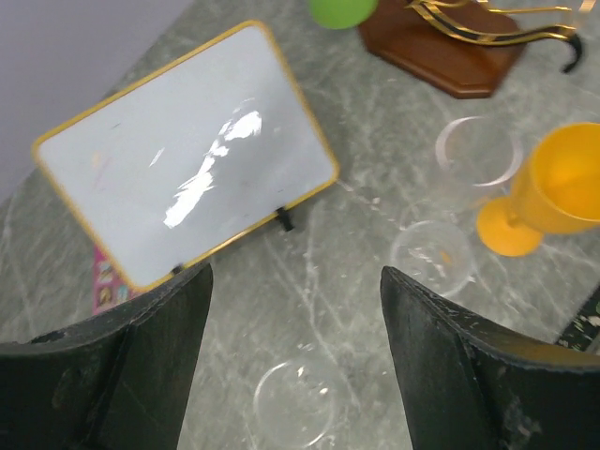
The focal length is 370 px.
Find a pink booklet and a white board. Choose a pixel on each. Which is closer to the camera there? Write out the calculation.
Pink booklet: at (111, 291), depth ≈ 49.3 cm
White board: at (182, 163), depth ≈ 43.0 cm
Comparison: 43.0 < 49.3
Answer: white board
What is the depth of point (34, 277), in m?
0.526
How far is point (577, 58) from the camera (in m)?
0.407
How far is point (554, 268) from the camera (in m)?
0.419
